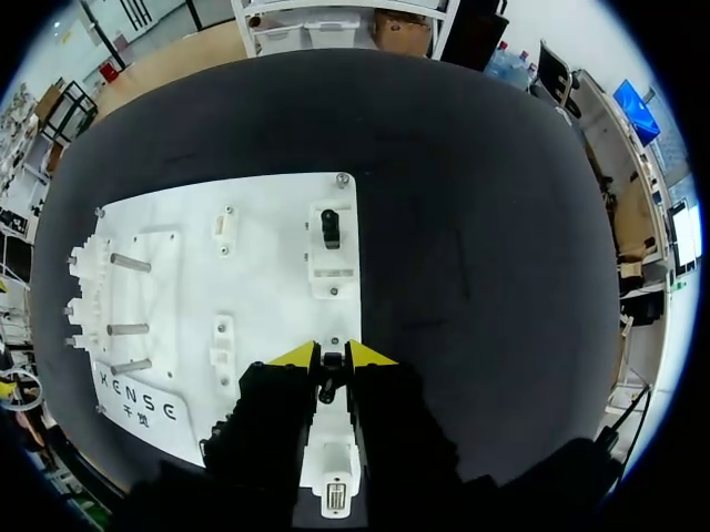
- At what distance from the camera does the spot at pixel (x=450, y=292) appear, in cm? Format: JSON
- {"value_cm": 15.9}
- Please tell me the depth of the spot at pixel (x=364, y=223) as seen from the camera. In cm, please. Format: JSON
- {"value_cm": 16.7}
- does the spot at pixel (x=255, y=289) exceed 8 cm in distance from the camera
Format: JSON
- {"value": true}
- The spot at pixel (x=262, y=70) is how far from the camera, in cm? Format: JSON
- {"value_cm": 20.7}
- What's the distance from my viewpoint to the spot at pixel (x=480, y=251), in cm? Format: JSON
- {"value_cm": 16.6}
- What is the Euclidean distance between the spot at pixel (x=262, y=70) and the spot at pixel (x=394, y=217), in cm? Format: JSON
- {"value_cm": 24.8}
